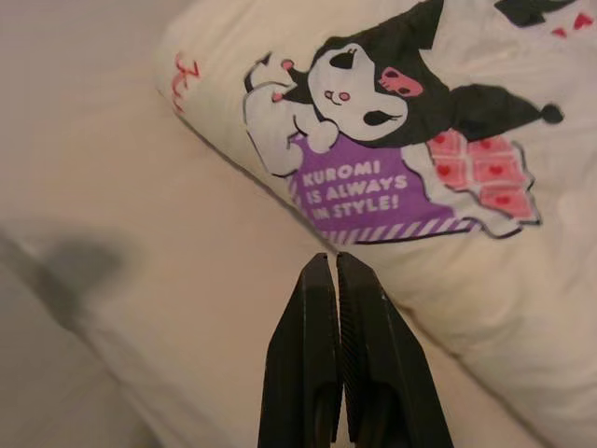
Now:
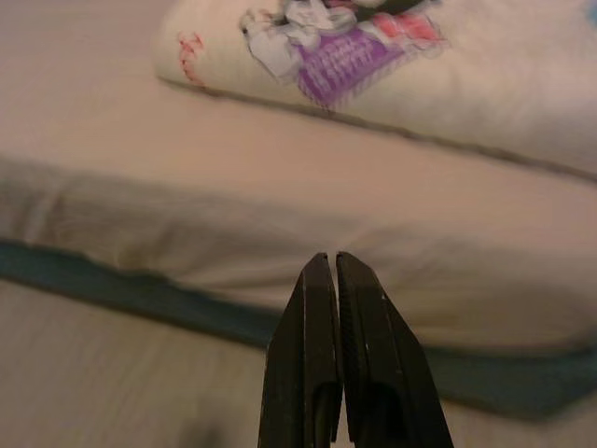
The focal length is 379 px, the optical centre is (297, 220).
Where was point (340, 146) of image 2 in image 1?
hidden
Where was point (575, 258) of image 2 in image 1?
out of view
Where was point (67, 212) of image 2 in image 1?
out of view
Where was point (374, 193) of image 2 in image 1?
out of view
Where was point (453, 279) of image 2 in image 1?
out of view
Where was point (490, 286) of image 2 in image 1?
out of view
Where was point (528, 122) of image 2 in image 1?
out of view
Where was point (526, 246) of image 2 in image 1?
out of view
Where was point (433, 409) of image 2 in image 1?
on the gripper
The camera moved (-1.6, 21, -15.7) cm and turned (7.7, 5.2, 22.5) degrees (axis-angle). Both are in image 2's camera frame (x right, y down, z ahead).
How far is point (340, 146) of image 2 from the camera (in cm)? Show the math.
Match in image 1: hidden, so can't triangulate
Depth ≈ 40.7 cm
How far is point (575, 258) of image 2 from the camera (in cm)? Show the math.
Match in image 1: out of view, so can't triangulate
Depth ≈ 33.3 cm
